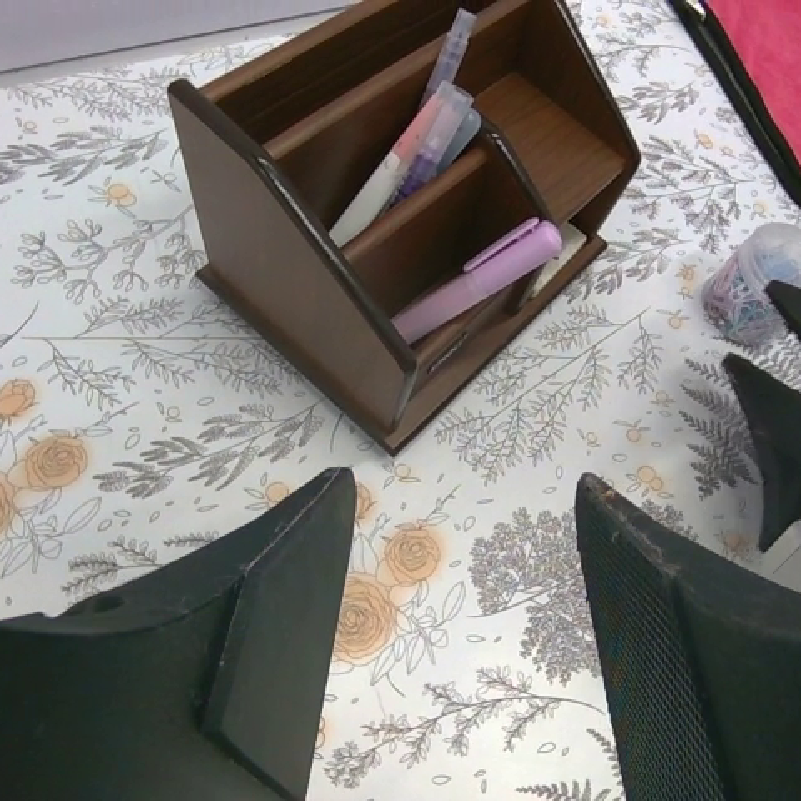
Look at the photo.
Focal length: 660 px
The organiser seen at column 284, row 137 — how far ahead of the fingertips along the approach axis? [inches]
6 in.
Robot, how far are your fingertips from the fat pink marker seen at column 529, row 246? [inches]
7 in.
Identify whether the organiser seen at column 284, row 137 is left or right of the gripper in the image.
Left.
